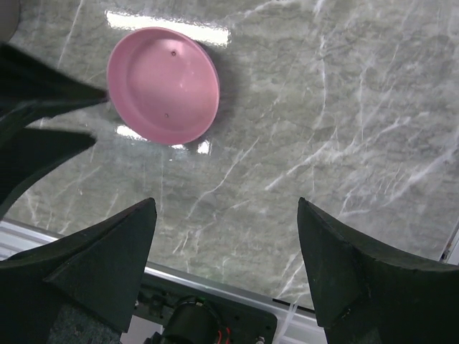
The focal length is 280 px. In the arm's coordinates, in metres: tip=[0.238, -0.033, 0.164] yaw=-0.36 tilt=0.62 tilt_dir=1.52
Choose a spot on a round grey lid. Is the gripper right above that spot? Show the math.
Round grey lid: at (13, 21)
Where the gripper would land: (263, 147)
Offset right in the picture ≈ -0.280 m
Offset up in the picture ≈ 0.134 m
Picture right, in the arm's axes = (cos(yaw), sin(yaw)) = (cos(-0.36), sin(-0.36)) = (0.936, -0.352)
Picture up, in the arm's axes = (-sin(yaw), cos(yaw)) = (0.352, 0.936)
Move = offset right · picture right + offset up · picture up = -0.280 · (0.936, -0.352) + 0.134 · (0.352, 0.936) = (-0.215, 0.224) m
Target = tip + move = (0.238, -0.033) + (-0.215, 0.224) = (0.023, 0.191) m
Distance to move = √((-0.215)² + 0.224²) = 0.310 m
Lined up (within 0.02 m)? 0.310 ≥ 0.02, so no
